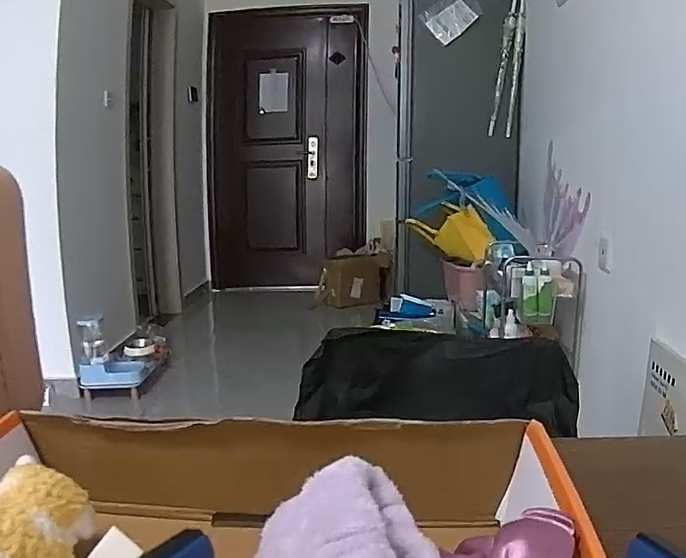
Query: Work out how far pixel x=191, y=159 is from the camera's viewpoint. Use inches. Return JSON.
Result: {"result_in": 171.1}
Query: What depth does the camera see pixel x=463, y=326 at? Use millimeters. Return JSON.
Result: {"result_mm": 2508}
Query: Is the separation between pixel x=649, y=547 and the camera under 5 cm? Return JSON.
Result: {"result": false}
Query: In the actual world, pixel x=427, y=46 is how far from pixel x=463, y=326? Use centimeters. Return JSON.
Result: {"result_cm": 130.0}
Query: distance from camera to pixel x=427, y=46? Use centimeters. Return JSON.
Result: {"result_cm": 276.7}
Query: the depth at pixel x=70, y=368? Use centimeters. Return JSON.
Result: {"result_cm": 267.0}
